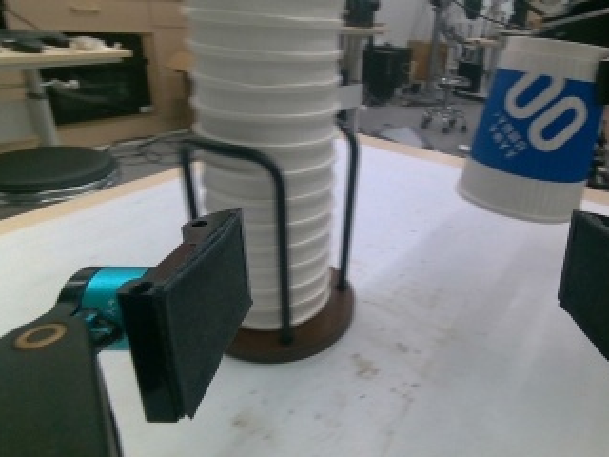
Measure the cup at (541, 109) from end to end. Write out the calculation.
Physical span ≈ 8.9 cm
Opposite edges: (513, 215), (559, 42)
Apparent span = sqrt((559 - 513)^2 + (215 - 42)^2) = 179 px
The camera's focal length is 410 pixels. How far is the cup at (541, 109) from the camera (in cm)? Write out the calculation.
Depth = focal length * physical span / apparent span = 410 * 8.9 / 179 = 20.4 cm
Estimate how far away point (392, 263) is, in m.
0.36
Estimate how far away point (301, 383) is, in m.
0.24
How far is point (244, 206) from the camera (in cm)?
21.8
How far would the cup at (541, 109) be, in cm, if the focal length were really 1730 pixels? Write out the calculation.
Depth = focal length * physical span / apparent span = 1730 * 8.9 / 179 = 86.0 cm
